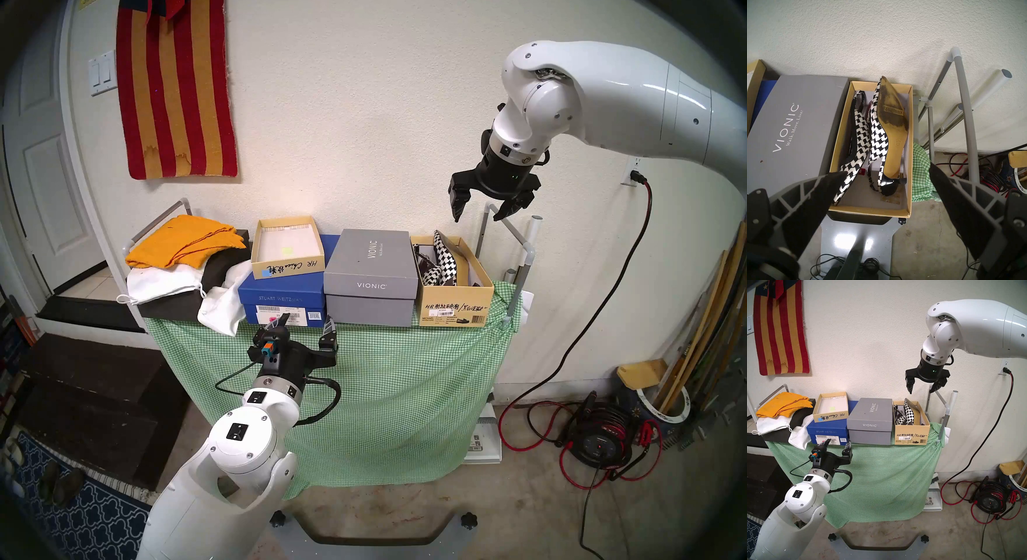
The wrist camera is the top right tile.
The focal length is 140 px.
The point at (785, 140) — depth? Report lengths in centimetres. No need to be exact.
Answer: 23
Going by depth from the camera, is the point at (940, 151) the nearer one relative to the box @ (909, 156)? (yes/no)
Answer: No
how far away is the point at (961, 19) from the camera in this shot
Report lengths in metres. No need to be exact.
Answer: 0.20
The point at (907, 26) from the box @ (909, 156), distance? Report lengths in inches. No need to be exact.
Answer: 10
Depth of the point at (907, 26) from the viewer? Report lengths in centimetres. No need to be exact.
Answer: 23
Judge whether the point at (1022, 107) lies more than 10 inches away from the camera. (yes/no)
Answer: Yes
